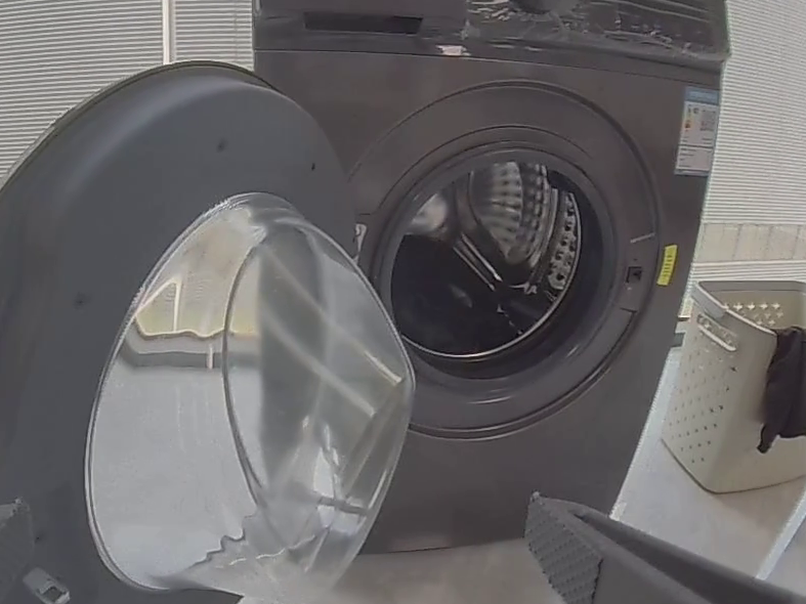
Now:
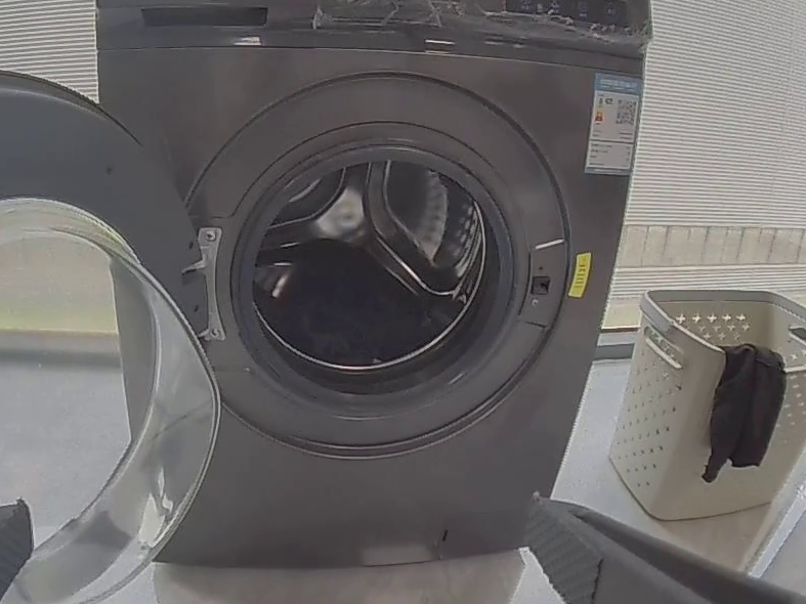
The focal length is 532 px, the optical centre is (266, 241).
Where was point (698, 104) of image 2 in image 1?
[727, 107]
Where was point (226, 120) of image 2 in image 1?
[378, 122]
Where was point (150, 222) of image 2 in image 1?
[332, 218]
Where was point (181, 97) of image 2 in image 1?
[337, 99]
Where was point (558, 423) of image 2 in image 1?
[640, 400]
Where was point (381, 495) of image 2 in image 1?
[486, 475]
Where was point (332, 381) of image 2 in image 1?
[447, 368]
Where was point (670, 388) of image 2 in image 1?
[723, 370]
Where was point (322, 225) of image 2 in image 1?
[416, 222]
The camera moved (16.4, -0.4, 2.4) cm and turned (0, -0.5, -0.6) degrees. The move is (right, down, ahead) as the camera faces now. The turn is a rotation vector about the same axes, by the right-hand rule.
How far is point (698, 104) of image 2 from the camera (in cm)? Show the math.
In image 1: (727, 107)
Lens distortion: too large to triangulate
Estimated depth ≈ 113.2 cm
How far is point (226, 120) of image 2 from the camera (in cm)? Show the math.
In image 1: (378, 122)
Lens distortion: small
With the camera's turn undone = (378, 122) rotated by (0, 0.5, 0.6) degrees = (384, 123)
Disparity in x = 384 - 226 = 158 px
Pixels from centre = 384 - 266 = 118 px
Depth = (focal length × move right - pixels from centre × move ahead) / disparity = (532 × 16.4 - 118 × 2.4) / 158 = (8724.8 - 283.2) / 158 = 8441.6 / 158 = 53.4 cm
